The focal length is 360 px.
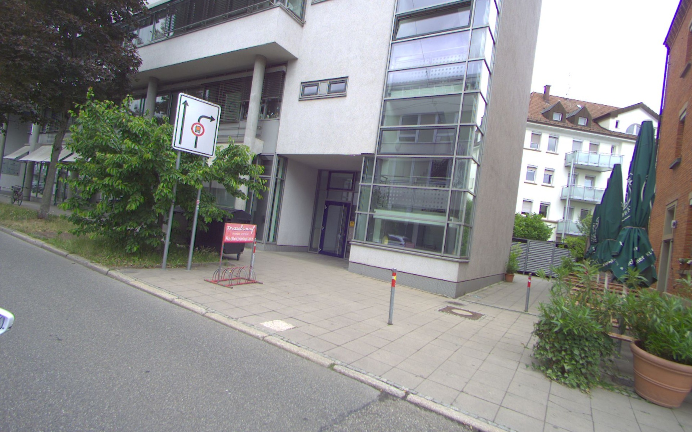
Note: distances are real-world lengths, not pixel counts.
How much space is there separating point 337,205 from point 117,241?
8.19m

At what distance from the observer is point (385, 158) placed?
11440mm

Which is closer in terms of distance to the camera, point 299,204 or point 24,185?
point 299,204

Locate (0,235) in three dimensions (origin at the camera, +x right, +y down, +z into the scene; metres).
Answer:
(-9.68, 0.26, 9.91)

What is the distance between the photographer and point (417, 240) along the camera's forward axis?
14918 mm

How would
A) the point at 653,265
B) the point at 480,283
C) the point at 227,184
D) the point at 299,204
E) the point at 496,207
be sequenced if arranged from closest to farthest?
the point at 653,265, the point at 227,184, the point at 480,283, the point at 496,207, the point at 299,204

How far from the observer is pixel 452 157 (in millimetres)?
9797

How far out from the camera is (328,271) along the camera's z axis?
36.1 feet

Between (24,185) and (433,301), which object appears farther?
(24,185)

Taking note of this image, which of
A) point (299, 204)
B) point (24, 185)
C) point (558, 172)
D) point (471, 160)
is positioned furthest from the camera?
point (558, 172)

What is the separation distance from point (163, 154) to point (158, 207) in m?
1.56

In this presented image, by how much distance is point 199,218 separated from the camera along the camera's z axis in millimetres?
9252

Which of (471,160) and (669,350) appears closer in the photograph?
(669,350)

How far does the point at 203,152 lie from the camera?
7947 mm

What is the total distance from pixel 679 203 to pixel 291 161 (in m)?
13.4

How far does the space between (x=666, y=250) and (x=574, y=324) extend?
11834mm

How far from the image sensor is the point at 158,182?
8.25m

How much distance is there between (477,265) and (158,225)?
9143 millimetres

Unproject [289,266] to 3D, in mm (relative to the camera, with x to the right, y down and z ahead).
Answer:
(-1770, 1199, 10868)

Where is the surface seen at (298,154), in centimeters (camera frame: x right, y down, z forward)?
(-178, -249, 1284)

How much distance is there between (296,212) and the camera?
14.7 m

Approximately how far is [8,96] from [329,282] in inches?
681

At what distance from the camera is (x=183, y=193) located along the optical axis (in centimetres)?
864
